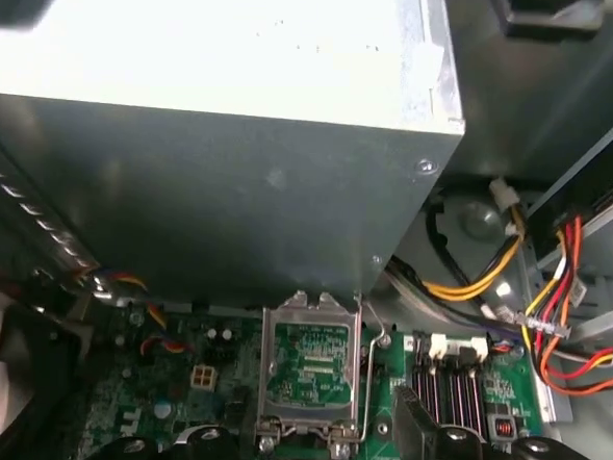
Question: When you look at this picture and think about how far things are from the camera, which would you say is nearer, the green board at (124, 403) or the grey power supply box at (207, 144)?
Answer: grey power supply box

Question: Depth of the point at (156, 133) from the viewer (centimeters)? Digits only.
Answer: 11.3

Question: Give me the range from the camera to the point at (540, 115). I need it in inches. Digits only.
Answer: 8.9

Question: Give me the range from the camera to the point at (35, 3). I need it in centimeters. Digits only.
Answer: 12.0

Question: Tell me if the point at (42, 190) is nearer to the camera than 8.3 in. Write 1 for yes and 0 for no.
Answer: 1

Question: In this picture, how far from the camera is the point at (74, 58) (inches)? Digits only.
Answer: 4.3

